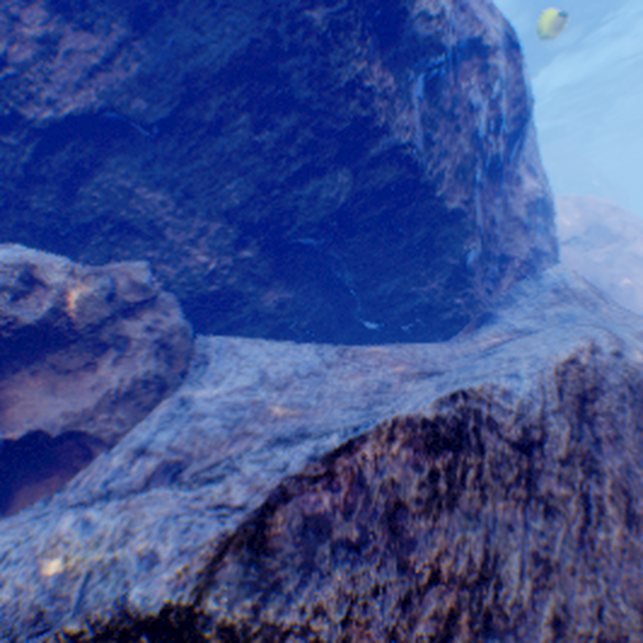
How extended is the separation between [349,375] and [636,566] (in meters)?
2.00

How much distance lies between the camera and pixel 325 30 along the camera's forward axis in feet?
17.4

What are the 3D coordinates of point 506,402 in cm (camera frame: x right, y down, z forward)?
(78, 33, 316)

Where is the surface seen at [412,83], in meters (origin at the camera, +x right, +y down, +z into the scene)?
(0.71, -1.80, 5.74)

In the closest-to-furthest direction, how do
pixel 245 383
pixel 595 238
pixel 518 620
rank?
pixel 518 620 → pixel 245 383 → pixel 595 238

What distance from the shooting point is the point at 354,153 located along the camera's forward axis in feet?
19.3

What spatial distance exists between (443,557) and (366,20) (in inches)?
158

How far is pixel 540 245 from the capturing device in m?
9.32

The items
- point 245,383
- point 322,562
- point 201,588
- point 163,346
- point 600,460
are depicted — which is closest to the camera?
point 201,588

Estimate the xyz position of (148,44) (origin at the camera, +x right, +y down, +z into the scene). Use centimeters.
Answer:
(-119, -196, 551)

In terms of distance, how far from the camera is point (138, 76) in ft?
18.3

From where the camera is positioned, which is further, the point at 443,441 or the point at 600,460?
the point at 600,460

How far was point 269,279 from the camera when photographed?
6501mm

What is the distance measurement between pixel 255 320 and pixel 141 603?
4531 mm

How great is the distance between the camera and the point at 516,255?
24.6ft

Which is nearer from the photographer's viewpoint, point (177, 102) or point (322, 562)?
point (322, 562)

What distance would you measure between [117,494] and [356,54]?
3.41m

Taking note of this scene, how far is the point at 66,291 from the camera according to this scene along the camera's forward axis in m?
4.96

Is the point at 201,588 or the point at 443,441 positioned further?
the point at 443,441

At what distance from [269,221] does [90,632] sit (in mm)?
4399

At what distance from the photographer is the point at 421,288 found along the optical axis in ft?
22.4

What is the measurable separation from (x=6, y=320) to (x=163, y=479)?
64.6 inches

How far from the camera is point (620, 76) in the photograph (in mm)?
36109
